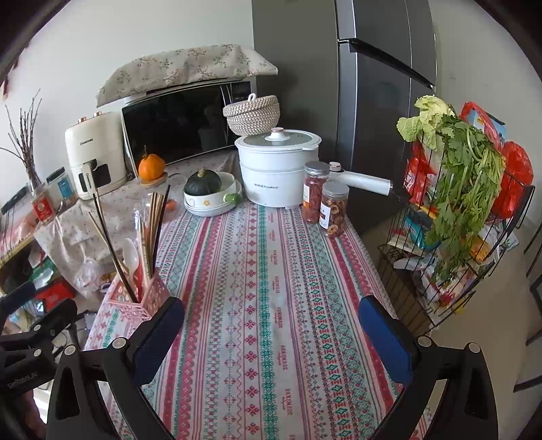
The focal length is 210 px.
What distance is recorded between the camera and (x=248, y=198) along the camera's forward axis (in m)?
0.60

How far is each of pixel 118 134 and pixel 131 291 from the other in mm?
619

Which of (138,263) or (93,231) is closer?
(138,263)

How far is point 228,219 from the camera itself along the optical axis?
551 mm

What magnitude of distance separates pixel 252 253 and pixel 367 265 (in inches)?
9.70

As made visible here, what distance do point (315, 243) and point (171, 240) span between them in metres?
0.36

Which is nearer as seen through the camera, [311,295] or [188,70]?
[311,295]

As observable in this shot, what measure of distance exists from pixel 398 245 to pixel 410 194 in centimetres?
15.5

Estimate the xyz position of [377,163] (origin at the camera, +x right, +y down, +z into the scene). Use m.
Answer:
(0.409, -0.289, 0.703)

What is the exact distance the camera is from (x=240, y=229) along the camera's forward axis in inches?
20.27

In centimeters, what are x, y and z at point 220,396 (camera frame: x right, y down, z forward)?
(-7.2, 22.2, 22.3)

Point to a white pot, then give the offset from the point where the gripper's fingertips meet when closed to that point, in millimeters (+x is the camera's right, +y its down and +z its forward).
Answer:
(278, 176), offset (13, -188, 369)

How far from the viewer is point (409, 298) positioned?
0.46 m

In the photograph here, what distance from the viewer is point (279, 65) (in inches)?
25.68

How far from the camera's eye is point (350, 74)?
17.56 inches

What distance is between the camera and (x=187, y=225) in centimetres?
53.9

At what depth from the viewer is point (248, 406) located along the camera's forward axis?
21.3 cm

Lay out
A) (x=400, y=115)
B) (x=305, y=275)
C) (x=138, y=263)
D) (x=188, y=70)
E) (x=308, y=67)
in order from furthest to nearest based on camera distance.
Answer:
(x=400, y=115), (x=308, y=67), (x=188, y=70), (x=305, y=275), (x=138, y=263)
